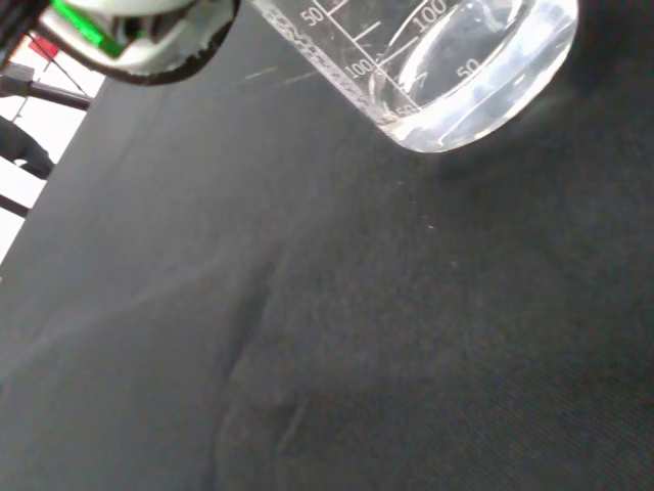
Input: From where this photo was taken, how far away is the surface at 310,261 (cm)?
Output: The camera is 19.7 cm from the surface at 310,261.
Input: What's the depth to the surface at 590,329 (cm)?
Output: The surface at 590,329 sits about 11.5 cm away.
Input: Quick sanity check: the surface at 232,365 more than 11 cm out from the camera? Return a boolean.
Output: True
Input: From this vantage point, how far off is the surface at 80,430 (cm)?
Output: The depth is 25.5 cm.
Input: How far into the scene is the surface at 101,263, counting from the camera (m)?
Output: I'd say 0.358 m.
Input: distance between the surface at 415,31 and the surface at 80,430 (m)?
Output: The distance is about 0.204 m.
